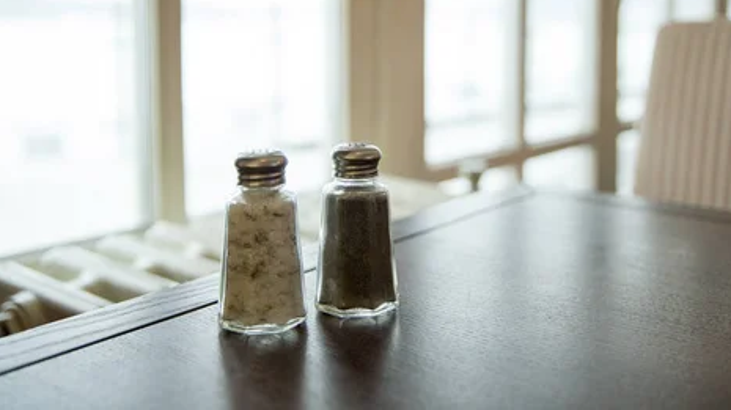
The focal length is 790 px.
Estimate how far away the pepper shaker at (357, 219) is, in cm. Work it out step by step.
Edges: (357, 142), (357, 318)
Real size ≈ 12.3 cm
Size in the image = 318 - 142 = 176 px
Distance = focal length · real size / size in the image = 790 · 12.3 / 176 = 55.2 cm
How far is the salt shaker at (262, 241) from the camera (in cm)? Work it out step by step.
Edges: (263, 150), (262, 334)
Real size ≈ 12.0 cm
Size in the image = √((263 - 262)² + (334 - 150)²) = 184 px
Distance = focal length · real size / size in the image = 790 · 12.0 / 184 = 51.5 cm
